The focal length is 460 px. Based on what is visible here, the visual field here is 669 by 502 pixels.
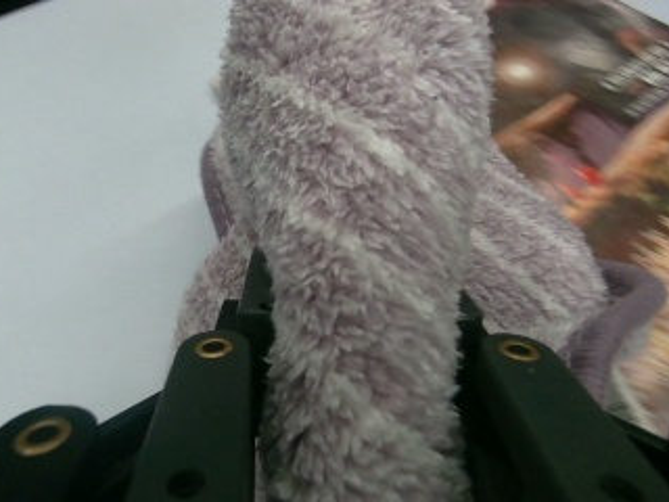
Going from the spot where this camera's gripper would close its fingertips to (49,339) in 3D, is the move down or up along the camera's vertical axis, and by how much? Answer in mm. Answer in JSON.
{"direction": "down", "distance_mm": 27}

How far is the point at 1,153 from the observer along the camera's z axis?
0.236m

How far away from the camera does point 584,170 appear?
19.0cm

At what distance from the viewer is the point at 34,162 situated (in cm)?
22.9

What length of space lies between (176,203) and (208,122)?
56 mm

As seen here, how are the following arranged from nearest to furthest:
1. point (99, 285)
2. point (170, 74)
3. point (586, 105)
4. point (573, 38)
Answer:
point (99, 285) < point (586, 105) < point (573, 38) < point (170, 74)

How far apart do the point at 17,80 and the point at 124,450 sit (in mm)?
310

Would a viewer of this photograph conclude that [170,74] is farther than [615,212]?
Yes

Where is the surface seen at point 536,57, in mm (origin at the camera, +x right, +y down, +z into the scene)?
(98, -95, 231)

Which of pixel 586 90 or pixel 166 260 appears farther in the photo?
pixel 586 90

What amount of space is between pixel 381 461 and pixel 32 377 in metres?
0.154

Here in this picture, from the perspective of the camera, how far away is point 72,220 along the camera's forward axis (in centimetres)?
20.4

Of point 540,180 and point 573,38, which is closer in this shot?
point 540,180

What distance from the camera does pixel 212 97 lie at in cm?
24.9

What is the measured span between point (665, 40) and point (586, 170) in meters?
0.093

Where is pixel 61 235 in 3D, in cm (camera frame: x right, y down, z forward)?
(-12.6, -0.7, 19.9)

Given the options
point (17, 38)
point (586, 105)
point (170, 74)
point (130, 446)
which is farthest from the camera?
point (17, 38)

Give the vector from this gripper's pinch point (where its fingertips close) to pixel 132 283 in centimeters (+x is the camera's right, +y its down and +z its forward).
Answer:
(-8.3, 0.6, 6.8)

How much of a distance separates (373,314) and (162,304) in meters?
0.130

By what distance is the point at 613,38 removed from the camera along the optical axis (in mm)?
232

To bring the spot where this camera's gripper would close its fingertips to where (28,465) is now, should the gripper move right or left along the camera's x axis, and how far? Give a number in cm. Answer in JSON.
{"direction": "left", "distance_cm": 3.4}

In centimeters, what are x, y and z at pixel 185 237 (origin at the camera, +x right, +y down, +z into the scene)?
(-6.5, -0.6, 19.3)

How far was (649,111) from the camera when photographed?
0.205 m

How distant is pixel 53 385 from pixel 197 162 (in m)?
0.118

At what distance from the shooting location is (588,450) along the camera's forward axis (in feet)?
0.169

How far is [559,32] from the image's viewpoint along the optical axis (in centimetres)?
23.9

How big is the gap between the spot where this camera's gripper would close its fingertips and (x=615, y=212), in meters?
0.124
